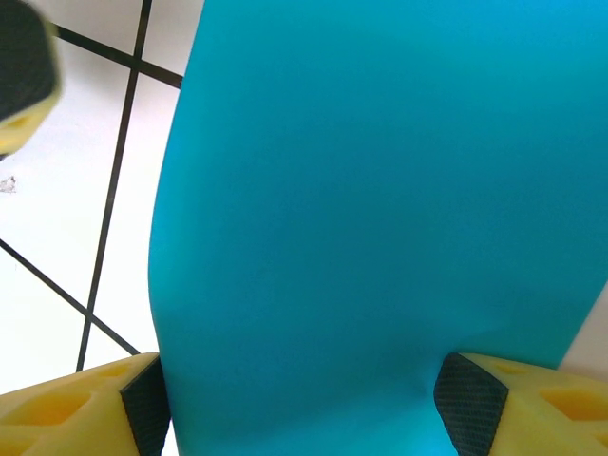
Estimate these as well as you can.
Measured point to point, the spot at 322,197 and the paper at 380,190 are 14 millimeters apart.
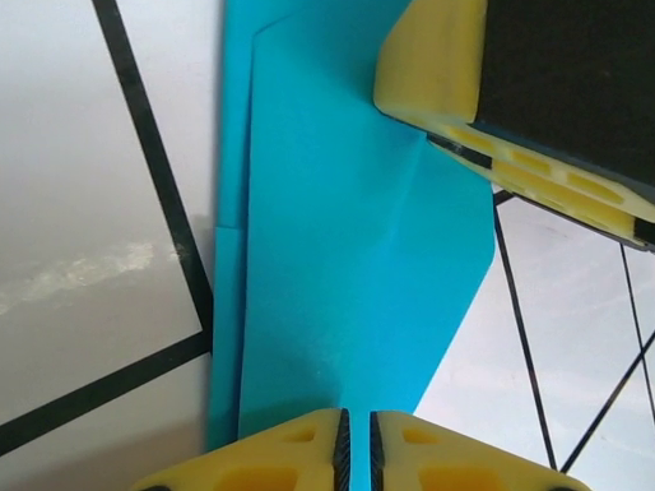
Measured point to point, the paper at 330,234 and the spot at 467,114 are 40 millimeters apart.
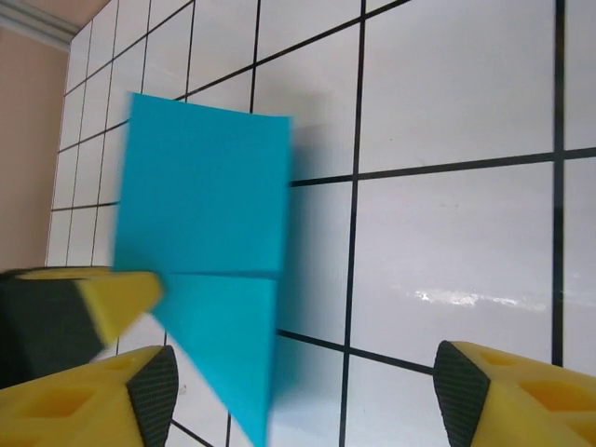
Measured point to point, the spot at 375,331 and the paper at 205,205 are 117 millimeters apart.
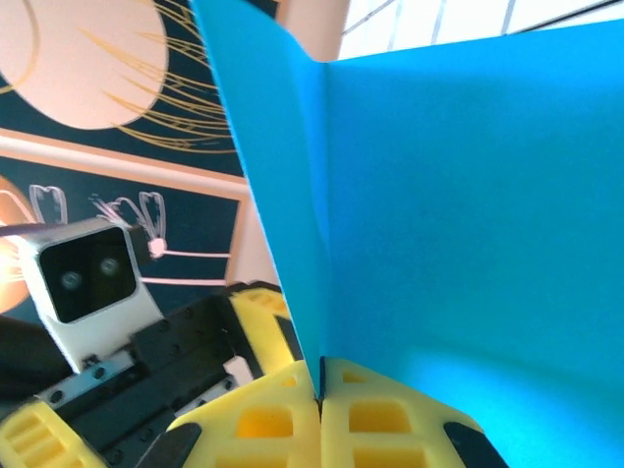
Measured point to point, the spot at 32,382 and the spot at 321,368 are 226 millimeters apart.
